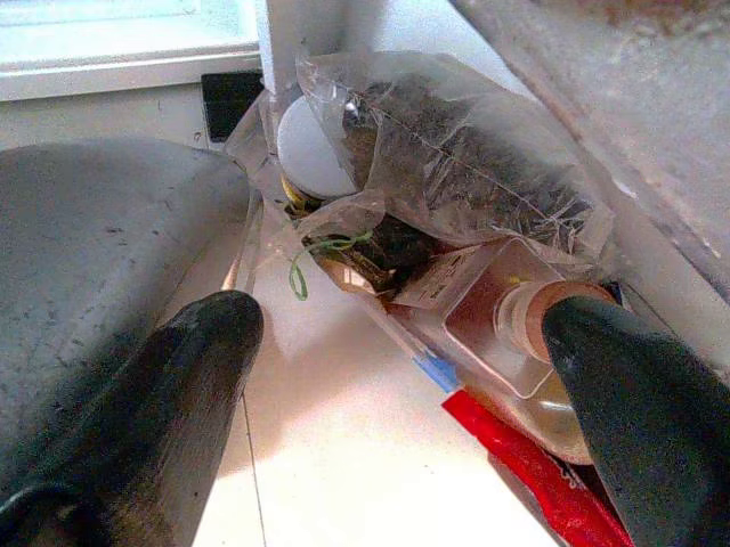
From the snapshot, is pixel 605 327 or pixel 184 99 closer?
pixel 605 327

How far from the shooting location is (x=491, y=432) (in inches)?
12.34

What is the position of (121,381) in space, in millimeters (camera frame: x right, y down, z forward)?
(-35, 16, 65)

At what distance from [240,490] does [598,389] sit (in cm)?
51.4

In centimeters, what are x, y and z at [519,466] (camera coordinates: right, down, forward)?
(9.9, 12.9, 29.8)

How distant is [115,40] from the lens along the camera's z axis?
0.46 metres

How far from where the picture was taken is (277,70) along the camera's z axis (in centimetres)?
31.4

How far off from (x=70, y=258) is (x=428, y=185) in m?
0.17

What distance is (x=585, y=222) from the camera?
187mm

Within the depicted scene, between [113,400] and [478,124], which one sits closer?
[113,400]

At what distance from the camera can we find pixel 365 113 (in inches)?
9.85

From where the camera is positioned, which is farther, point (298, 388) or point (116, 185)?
point (298, 388)

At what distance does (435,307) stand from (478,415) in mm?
119

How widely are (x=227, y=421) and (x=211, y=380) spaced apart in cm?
1.5

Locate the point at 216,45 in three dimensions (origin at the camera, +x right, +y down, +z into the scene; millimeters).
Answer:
(-157, -233, 481)

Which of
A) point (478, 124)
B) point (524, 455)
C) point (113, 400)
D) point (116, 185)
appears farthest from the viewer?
point (524, 455)

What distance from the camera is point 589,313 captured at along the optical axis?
0.09 metres

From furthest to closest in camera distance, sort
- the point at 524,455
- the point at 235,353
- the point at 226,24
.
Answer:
the point at 226,24
the point at 524,455
the point at 235,353

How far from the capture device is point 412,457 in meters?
0.52

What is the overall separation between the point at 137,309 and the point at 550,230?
0.525 ft

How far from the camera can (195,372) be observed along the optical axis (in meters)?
0.07

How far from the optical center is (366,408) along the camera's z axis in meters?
0.52
